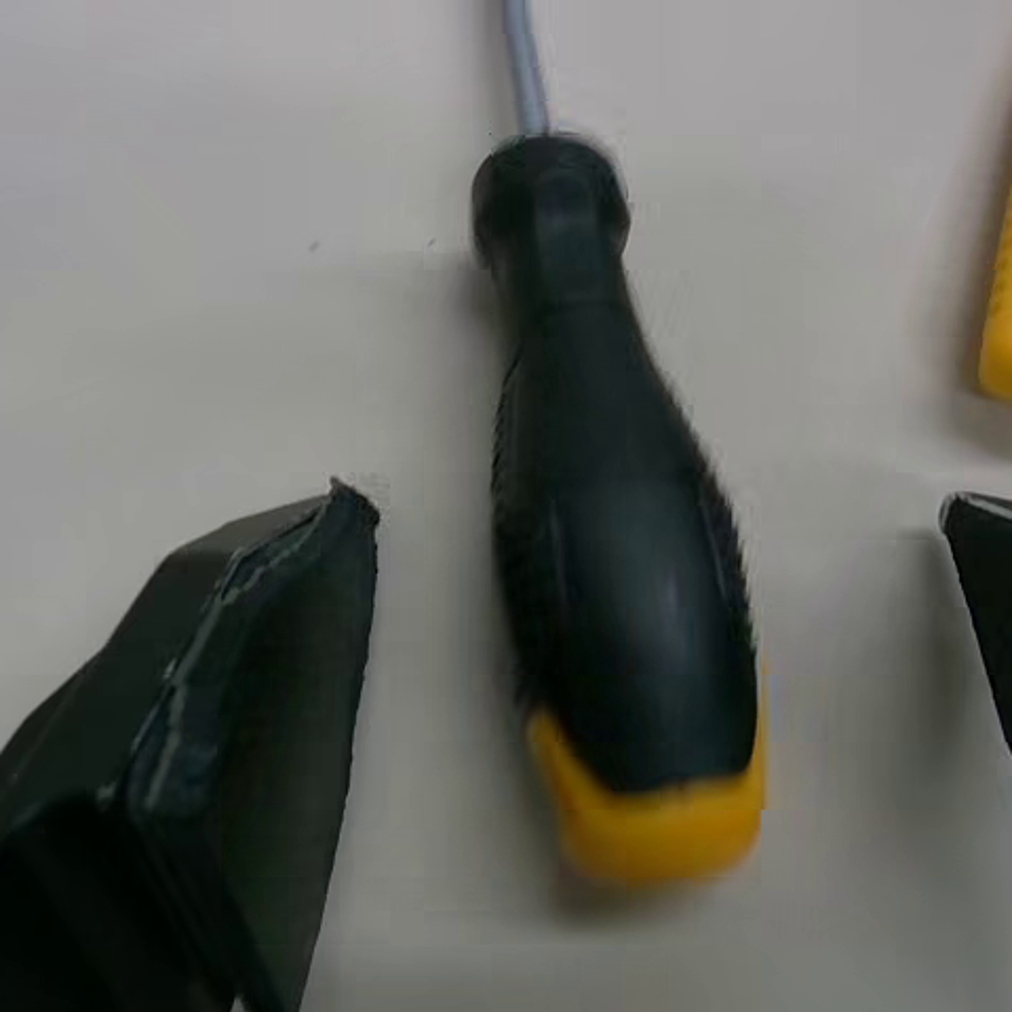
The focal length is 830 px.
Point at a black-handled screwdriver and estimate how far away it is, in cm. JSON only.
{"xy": [616, 614], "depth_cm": 7.5}
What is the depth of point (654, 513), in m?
0.080
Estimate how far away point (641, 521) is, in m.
0.079
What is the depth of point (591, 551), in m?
0.078
